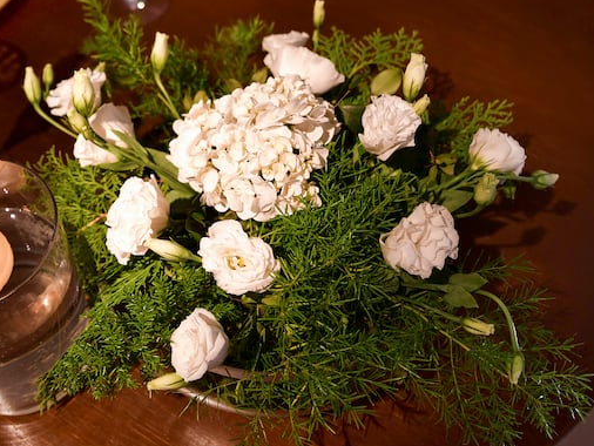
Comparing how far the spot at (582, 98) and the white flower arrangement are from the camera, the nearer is the white flower arrangement.
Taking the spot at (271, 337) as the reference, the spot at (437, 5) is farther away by 29 cm.
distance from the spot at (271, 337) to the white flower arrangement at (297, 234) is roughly 9 cm
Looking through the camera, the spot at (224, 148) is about 83 cm away.
